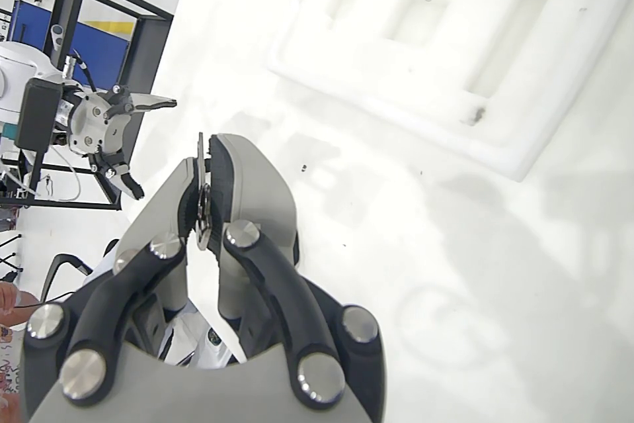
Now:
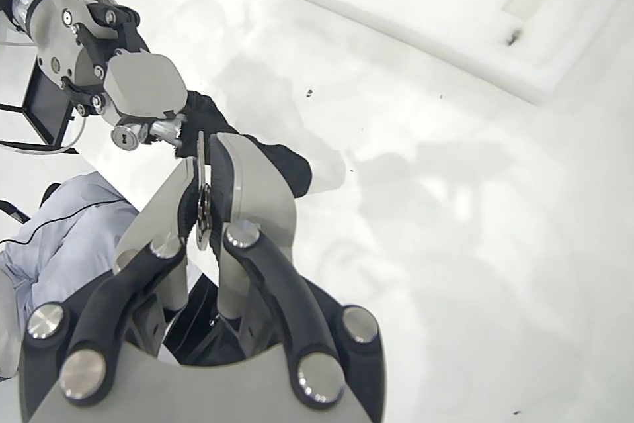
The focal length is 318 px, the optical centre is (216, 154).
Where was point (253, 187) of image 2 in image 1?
moved
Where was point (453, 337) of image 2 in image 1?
out of view
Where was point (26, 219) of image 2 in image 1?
[90, 271]
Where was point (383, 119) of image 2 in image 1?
[369, 194]
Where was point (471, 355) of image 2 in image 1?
out of view
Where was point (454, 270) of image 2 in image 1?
[446, 356]
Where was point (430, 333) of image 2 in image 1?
out of view
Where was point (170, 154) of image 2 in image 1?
hidden
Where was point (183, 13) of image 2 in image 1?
[204, 96]
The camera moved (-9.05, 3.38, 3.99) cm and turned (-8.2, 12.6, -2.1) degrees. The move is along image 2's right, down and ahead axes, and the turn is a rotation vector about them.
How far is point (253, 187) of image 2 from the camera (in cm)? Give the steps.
Same point in image 1: it moved, so can't triangulate
Depth by eye: about 9.9 cm
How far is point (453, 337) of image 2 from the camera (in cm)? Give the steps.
Same point in image 1: out of view, so can't triangulate
Depth by eye: about 27.9 cm
